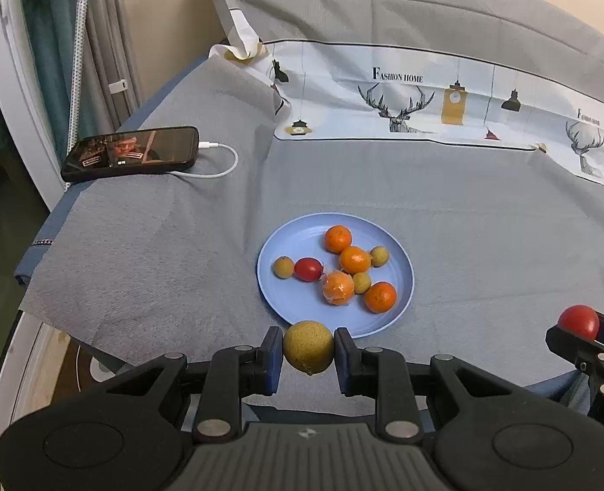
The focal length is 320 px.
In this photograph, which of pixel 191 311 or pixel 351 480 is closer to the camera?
pixel 351 480

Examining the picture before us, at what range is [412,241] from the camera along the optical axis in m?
0.47

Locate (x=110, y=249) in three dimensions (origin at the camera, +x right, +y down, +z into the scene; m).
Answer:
(-0.166, 0.002, 0.243)

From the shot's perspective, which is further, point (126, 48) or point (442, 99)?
point (126, 48)

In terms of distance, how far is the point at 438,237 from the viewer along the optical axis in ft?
1.57

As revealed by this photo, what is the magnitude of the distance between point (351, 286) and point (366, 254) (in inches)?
2.19

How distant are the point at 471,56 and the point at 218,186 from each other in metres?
0.68

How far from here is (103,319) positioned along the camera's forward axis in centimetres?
20.9

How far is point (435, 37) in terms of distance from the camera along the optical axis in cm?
58.6

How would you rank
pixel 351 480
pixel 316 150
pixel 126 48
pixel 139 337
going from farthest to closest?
pixel 126 48 → pixel 316 150 → pixel 139 337 → pixel 351 480

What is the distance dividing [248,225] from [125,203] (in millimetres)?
182

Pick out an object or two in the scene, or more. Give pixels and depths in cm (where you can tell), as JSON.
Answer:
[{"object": "yellow-green round fruit", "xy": [308, 346], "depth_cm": 13.0}, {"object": "white charging cable", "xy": [234, 164]}, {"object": "printed white fabric strip", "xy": [448, 103], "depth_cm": 68.7}, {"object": "light blue plate", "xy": [293, 306], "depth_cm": 38.1}, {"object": "black phone", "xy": [132, 153], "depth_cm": 31.1}]

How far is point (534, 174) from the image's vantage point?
59.8cm

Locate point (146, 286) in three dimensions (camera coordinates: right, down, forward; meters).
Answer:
(-0.131, 0.033, 0.245)

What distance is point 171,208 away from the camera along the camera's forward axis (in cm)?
29.8

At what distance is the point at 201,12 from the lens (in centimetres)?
72.6

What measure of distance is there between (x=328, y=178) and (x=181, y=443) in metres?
0.55

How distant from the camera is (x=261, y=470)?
1.84 inches
